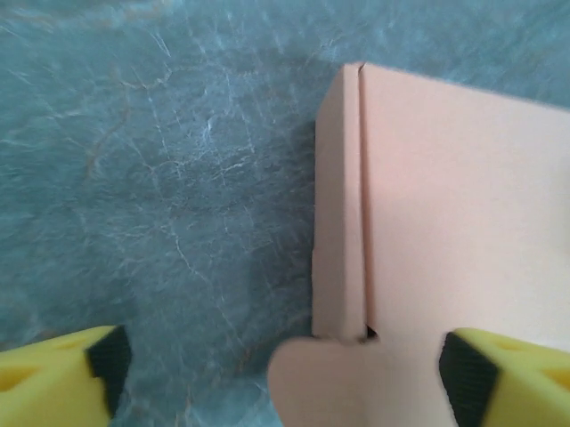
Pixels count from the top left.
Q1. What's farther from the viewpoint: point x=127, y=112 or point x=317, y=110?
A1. point x=317, y=110

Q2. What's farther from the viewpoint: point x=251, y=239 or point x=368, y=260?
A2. point x=251, y=239

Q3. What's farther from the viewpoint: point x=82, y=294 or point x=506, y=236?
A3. point x=506, y=236

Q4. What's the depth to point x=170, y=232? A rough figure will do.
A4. 5 inches

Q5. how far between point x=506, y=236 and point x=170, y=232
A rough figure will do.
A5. 5 inches

